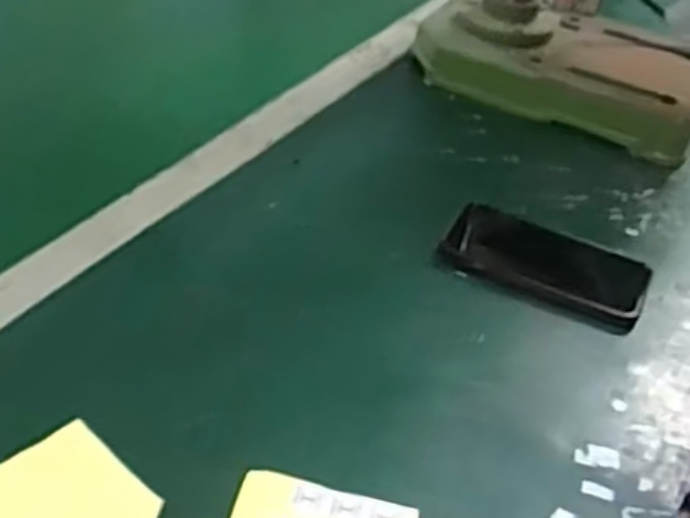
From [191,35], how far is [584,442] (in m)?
1.06

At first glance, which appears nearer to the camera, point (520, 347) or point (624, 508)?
point (624, 508)

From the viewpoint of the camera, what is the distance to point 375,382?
1.935 ft

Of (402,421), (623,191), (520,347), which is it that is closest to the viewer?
(402,421)

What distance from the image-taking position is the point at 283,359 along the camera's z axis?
591 millimetres

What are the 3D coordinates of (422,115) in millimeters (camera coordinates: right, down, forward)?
(70, -129, 863)

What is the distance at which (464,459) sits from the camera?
54.9cm

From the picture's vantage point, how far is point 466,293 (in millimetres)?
678

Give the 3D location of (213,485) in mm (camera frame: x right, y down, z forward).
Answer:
(-71, 122, 512)

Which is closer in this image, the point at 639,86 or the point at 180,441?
the point at 180,441

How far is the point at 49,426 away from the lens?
1.739 feet

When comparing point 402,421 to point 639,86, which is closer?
point 402,421

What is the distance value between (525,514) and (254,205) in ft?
1.01

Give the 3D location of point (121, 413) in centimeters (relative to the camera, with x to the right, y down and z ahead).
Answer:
(-12.8, 8.8, 54.3)

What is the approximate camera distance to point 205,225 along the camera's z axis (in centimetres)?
68.0

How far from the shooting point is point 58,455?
515 mm

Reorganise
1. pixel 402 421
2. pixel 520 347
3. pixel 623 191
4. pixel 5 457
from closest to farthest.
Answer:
pixel 5 457 < pixel 402 421 < pixel 520 347 < pixel 623 191

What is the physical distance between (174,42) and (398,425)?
3.392 feet

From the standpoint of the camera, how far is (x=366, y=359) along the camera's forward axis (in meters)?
0.60

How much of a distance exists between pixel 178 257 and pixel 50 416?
5.97 inches

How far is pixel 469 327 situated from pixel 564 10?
1.573ft

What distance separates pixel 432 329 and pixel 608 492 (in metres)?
0.16

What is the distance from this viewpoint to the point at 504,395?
1.949 feet
